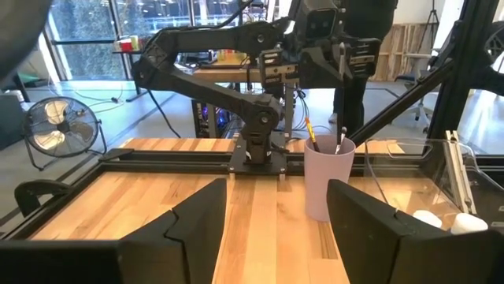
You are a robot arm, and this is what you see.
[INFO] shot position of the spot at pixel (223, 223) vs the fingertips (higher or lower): lower
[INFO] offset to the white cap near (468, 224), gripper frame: 22 cm to the right, then 12 cm down, then 13 cm forward
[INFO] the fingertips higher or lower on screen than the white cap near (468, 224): higher
